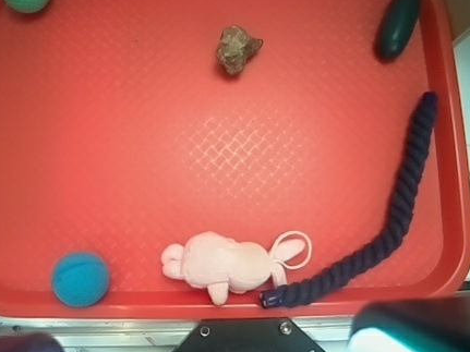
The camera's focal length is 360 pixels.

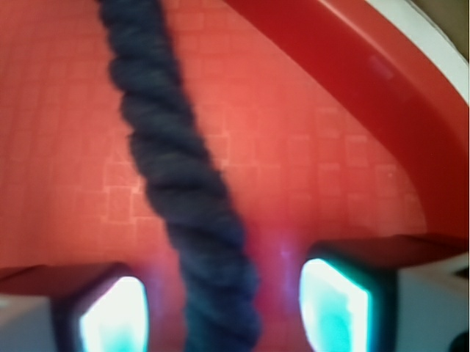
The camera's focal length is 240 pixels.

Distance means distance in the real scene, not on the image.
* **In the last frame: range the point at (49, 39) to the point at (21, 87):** 20 millimeters
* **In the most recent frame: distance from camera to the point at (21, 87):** 78 millimeters
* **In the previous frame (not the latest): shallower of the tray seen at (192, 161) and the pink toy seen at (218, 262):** the pink toy
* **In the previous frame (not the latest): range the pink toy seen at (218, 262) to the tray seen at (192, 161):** 84 millimeters
